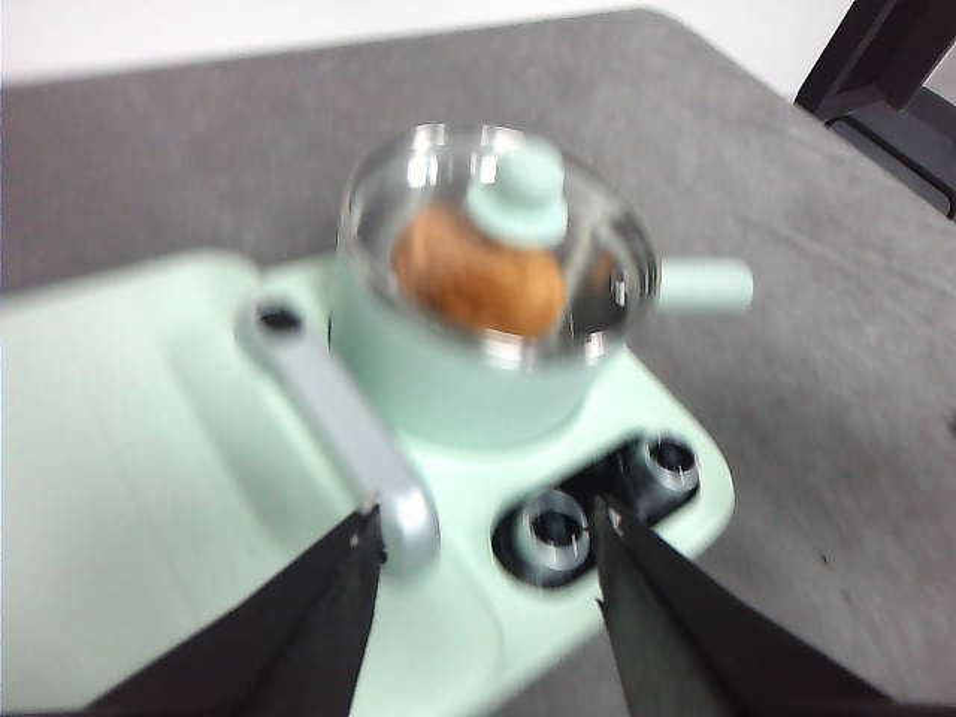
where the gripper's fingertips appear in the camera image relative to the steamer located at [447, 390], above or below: Below.
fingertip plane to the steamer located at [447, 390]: 17.7 centimeters.
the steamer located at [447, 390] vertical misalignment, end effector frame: Down: 4.9 centimeters.
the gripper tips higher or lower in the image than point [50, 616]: Higher.
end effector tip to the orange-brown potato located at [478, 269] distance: 21.4 centimeters.
